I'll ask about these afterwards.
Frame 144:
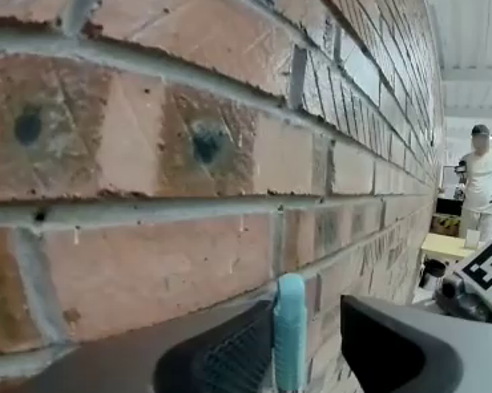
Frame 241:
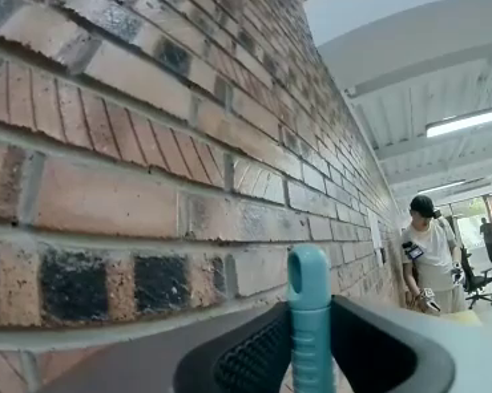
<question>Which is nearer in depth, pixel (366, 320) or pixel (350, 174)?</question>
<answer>Pixel (366, 320)</answer>
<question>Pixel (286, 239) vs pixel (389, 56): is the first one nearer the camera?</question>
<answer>Yes</answer>
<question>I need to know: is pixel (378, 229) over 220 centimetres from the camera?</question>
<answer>No</answer>
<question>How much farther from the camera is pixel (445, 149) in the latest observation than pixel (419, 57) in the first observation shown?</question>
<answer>208.6 centimetres</answer>
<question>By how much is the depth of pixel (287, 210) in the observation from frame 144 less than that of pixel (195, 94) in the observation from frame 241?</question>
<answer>10.6 centimetres</answer>
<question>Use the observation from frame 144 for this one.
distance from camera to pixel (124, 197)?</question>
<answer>~7.9 centimetres</answer>
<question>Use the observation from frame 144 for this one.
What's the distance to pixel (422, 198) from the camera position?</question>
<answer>~66.1 centimetres</answer>
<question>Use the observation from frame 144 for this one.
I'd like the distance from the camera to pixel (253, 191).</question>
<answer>~11.7 centimetres</answer>
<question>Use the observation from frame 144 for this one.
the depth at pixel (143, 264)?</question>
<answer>~8.6 centimetres</answer>
